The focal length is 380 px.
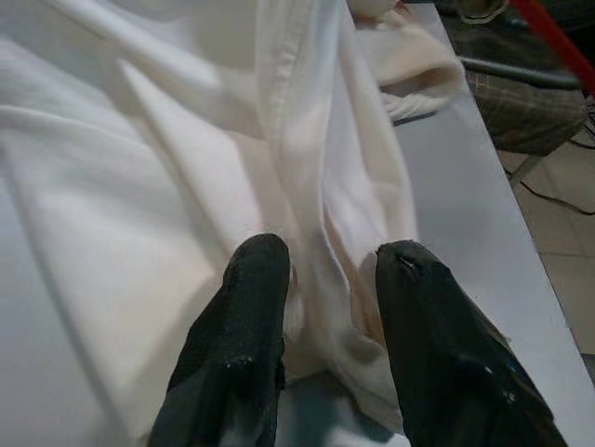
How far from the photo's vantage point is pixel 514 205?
0.520 ft

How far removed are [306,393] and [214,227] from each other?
0.06 metres

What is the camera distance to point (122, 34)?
12.9 centimetres

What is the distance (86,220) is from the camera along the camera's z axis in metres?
0.12

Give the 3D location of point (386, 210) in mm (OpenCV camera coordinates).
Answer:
(30, -4, 129)

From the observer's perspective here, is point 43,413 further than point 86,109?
No

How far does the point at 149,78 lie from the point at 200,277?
0.07 meters

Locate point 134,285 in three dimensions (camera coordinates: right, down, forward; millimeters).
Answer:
(-49, 18, 111)

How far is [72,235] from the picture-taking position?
0.11 meters

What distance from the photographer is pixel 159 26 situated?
5.21 inches

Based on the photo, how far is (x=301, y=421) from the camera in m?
0.10

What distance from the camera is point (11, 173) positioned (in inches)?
4.69

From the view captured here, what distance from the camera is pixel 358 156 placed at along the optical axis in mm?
132

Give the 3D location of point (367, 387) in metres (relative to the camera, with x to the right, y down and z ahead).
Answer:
(0.019, 0.046, 0.105)

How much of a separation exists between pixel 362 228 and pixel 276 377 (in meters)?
0.06

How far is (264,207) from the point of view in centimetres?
12.0

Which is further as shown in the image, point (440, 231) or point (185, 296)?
point (440, 231)

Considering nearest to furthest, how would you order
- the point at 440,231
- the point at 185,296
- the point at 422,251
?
1. the point at 422,251
2. the point at 185,296
3. the point at 440,231

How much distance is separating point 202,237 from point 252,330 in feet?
0.22

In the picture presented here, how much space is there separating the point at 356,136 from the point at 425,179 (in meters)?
0.04

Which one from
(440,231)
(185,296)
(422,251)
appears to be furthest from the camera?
(440,231)

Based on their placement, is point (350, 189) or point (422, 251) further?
point (350, 189)

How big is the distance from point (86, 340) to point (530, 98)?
3.253 feet
